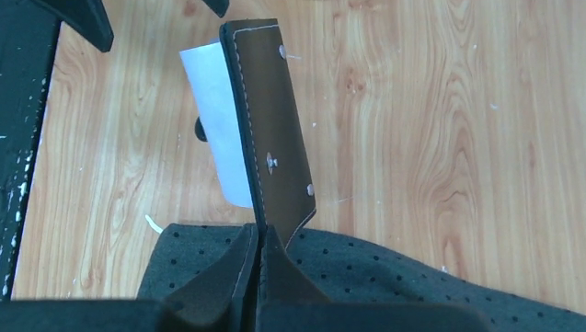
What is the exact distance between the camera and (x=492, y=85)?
1.289ft

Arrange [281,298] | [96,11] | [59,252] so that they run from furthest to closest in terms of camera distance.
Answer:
1. [59,252]
2. [96,11]
3. [281,298]

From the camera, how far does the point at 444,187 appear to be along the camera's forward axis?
1.179ft

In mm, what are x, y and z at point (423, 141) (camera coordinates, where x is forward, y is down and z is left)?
(369, -22, -119)

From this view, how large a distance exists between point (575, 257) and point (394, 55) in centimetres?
24.5

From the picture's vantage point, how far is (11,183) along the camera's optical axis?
0.317 meters

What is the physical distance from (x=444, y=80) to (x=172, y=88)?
0.841ft

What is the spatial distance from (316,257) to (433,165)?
139 mm

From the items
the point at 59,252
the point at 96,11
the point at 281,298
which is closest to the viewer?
the point at 281,298

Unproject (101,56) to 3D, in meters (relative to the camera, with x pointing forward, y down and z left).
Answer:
(0.355, -0.099, 0.174)

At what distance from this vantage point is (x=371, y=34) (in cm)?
39.3

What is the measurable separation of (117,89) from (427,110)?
28.4cm

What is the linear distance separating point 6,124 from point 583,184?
520mm

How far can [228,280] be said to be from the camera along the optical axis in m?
0.090

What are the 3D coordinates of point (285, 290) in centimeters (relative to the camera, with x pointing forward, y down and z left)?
(8.5, 2.7, 0.2)

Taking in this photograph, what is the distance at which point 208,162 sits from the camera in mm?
341

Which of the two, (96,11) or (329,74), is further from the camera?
(329,74)

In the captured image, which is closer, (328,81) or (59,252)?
(59,252)

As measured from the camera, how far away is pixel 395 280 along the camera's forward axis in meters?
0.311

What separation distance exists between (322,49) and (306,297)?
0.333 meters

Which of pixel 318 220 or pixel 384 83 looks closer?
pixel 318 220

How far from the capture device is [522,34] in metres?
0.412

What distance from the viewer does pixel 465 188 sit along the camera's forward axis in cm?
36.2
